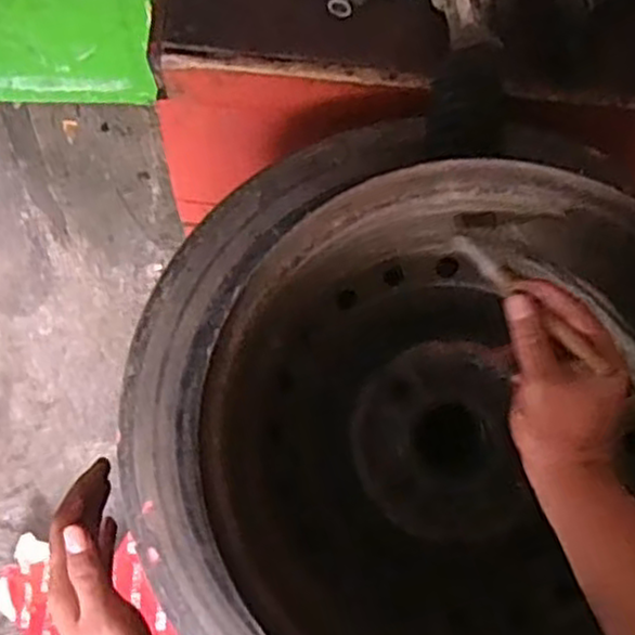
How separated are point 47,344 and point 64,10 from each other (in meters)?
0.580

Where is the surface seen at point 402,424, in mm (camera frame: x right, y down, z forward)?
(67, 87, 649)

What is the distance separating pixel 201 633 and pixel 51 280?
3.113ft

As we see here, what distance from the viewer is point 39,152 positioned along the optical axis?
1.400 meters

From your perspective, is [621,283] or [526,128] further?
[526,128]

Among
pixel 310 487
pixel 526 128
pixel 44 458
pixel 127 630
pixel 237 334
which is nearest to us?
pixel 127 630

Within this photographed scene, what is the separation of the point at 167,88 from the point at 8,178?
779 mm

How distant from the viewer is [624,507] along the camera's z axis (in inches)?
18.33

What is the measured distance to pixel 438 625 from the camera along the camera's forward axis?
0.614 meters

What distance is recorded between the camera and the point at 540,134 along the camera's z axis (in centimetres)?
70.4

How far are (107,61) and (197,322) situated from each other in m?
0.769

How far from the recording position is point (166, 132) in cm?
88.3

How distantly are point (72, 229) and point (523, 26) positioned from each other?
0.931 metres

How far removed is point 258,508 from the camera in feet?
1.844

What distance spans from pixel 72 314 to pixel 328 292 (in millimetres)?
905

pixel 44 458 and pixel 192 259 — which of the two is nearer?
pixel 192 259

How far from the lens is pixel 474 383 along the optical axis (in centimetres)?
65.5

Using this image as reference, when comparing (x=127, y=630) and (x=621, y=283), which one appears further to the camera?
(x=621, y=283)

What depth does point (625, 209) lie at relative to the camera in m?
0.552

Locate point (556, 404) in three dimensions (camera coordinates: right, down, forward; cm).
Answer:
(14.2, 5.3, 49.0)

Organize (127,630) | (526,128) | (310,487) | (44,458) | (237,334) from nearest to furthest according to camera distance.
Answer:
(127,630) → (237,334) → (310,487) → (526,128) → (44,458)

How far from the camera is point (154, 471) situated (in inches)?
26.55

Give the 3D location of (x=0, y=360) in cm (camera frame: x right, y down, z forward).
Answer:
(-58.5, 7.9, 140.5)
